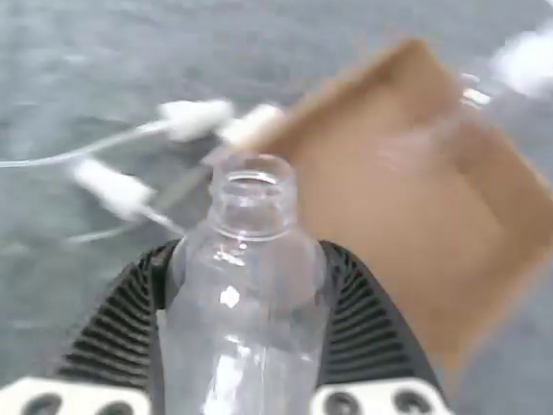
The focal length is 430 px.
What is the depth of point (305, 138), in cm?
29.9
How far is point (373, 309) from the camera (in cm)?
10.0
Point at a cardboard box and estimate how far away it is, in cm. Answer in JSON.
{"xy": [456, 234], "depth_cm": 31.1}
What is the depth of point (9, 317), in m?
0.237
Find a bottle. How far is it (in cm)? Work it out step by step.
Position in the image: (230, 299)
Edge pixels: (167, 284), (328, 284)
Size in the image = 328 − 167 = 161 px
Actual size ≈ 4.4 cm
Distance from the camera = focal length × actual size ÷ size in the image = 430 × 4.4 ÷ 161 = 11.8 cm
